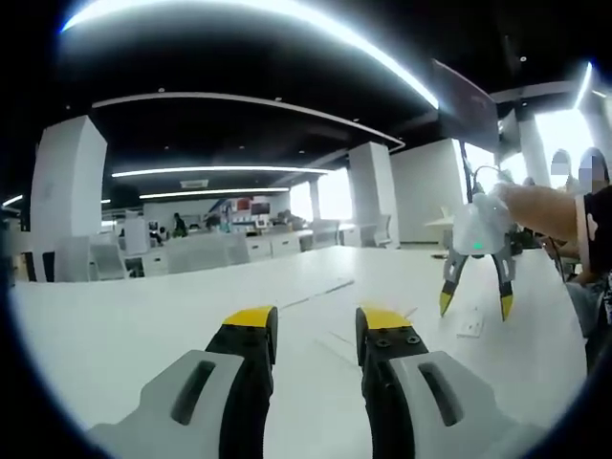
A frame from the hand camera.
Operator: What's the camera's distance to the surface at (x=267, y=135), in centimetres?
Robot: roughly 344.2cm
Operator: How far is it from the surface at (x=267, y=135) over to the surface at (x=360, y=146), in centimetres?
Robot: roughly 202.3cm
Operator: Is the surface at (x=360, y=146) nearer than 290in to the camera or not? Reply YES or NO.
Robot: YES
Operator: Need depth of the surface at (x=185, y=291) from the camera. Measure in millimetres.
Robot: roughly 569mm
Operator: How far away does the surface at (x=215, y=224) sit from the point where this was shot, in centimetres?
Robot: roughly 486.1cm
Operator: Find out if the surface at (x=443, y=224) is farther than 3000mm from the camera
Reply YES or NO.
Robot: NO
